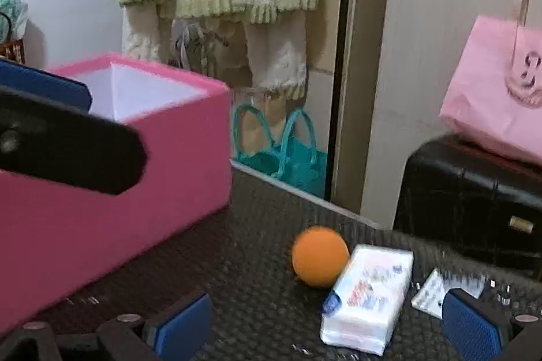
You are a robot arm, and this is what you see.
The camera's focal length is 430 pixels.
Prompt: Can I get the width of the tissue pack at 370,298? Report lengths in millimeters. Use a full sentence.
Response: To grasp the tissue pack at 370,298, the gripper must open about 46mm.

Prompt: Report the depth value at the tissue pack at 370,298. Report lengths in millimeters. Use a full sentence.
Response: The range from the camera to the tissue pack at 370,298 is 264mm.

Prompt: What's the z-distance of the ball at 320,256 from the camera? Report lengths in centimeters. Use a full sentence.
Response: From the lens, the ball at 320,256 is about 29.1cm away.

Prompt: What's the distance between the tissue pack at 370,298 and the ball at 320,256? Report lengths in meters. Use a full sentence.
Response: The tissue pack at 370,298 and the ball at 320,256 sit about 0.048m from each other.

